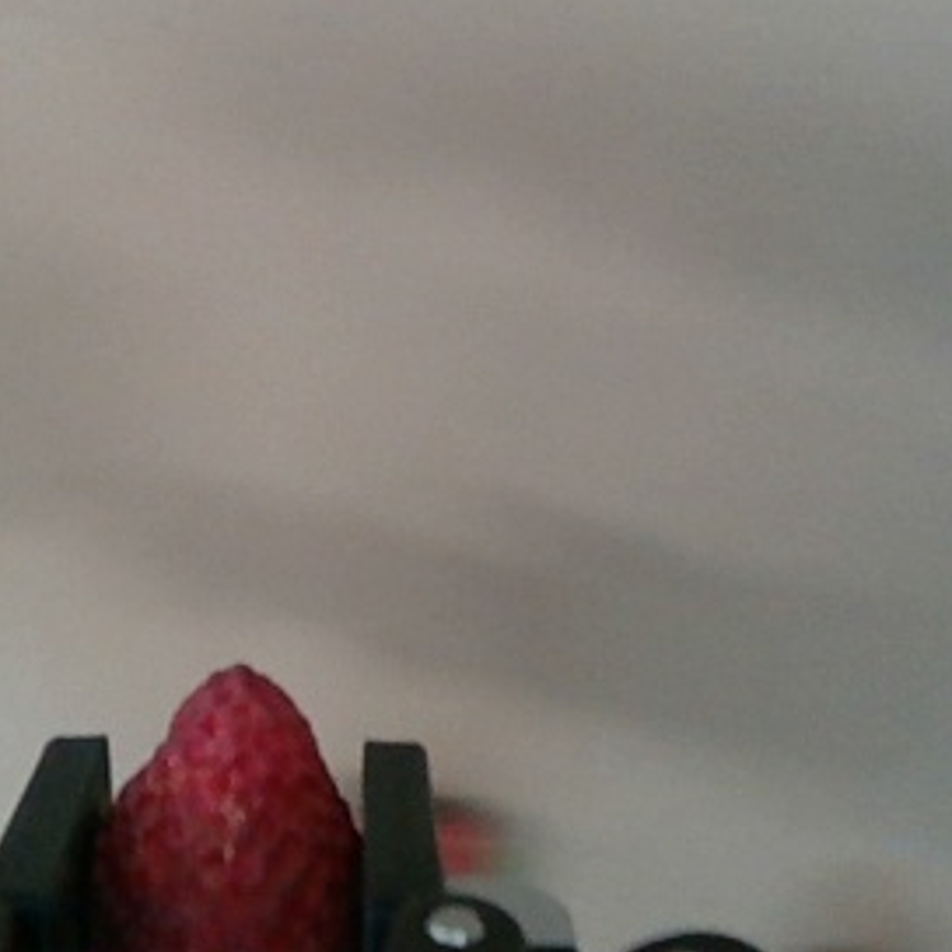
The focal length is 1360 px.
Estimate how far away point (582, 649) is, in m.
0.26
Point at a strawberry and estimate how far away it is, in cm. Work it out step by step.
Location: (225, 883)
Opposite edges: (96, 873), (358, 873)
Apparent size = 358 - 96 = 262 px
True size: about 2.6 cm
Distance = focal length * true size / apparent size = 1360 * 2.6 / 262 = 13.5 cm
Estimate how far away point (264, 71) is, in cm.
21.9
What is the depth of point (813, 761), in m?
0.26
